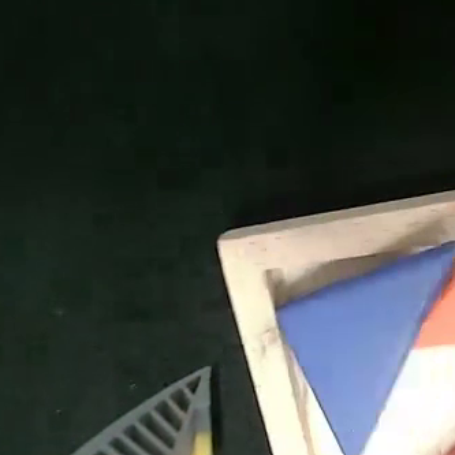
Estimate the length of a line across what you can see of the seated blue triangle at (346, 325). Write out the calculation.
Actual size ≈ 3.0 cm
Edges: (295, 300), (407, 355)
Size in pixels = √((407 − 295)² + (355 − 300)²) = 125 px
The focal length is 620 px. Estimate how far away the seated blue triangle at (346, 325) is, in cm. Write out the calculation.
Depth = focal length × actual size ÷ size in pixels = 620 × 3.0 ÷ 125 = 14.9 cm
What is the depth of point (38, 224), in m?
0.166
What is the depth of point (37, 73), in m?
0.150
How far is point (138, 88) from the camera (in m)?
0.147
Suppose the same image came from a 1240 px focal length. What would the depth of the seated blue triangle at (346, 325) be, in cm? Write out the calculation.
Depth = focal length × actual size ÷ size in pixels = 1240 × 3.0 ÷ 125 = 29.8 cm
